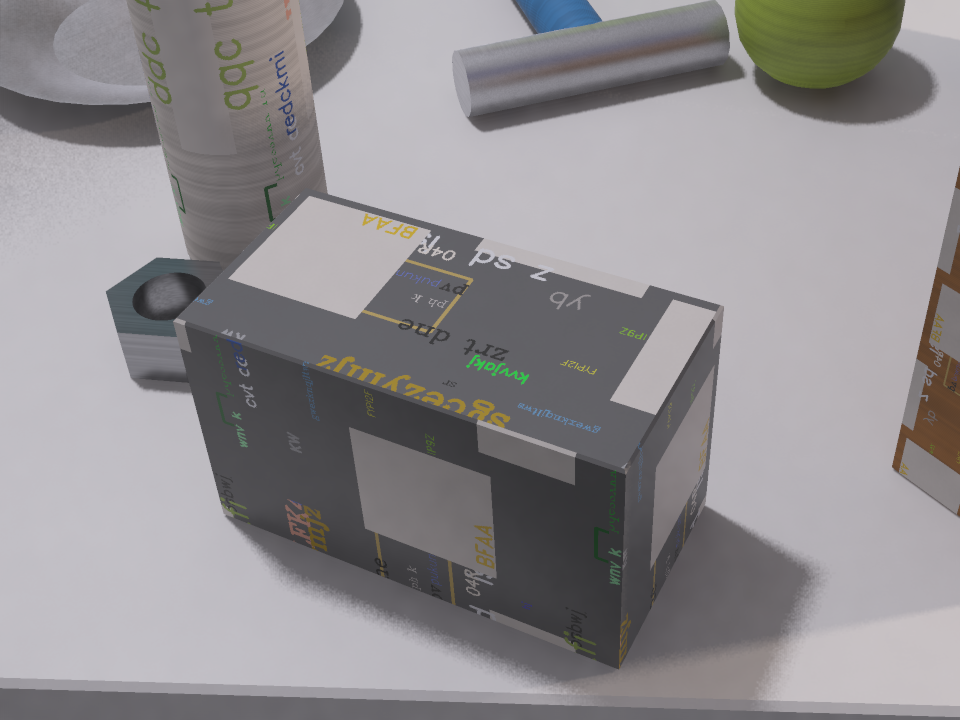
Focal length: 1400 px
> Of the two, pixel column 939, row 198 and the box located at column 458, row 415, which is closest to the camera? Reply in plain English.
Pretty sure it's the box located at column 458, row 415.
> Estimate the distance between the camera and pixel column 182, row 378. [inches] Reply in plain English.
It's 17.9 inches away.
> Estimate how far the hammer located at column 587, row 53 lies from the box located at column 458, row 415 in the physical scene. [inches] Reply in plain English.
Straight line: 10.4 inches.
> Quick sanity check: the hammer located at column 587, row 53 more than 10 inches out from the camera? Write 1 for yes and 0 for no.
1
> Let me know the depth of pixel column 919, row 489. [inches] Reply in plain English.
Around 16.1 inches.
> what depth is pixel column 684, row 9 at
[inches] Reply in plain English.
Maybe 22.3 inches.
> camera to pixel column 778, row 472 distance pls
[inches] Reply in plain English.
16.4 inches.
> Find the distance between pixel column 494, row 342 and the camera. [inches] Reply in plain English.
It's roughly 13.7 inches from the lens.
